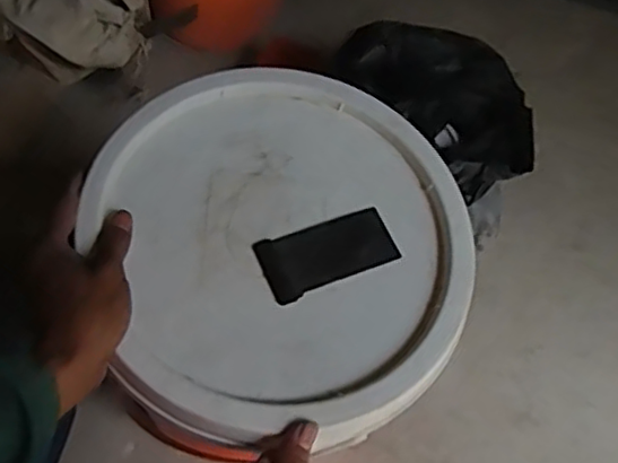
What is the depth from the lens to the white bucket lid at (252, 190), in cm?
52.9
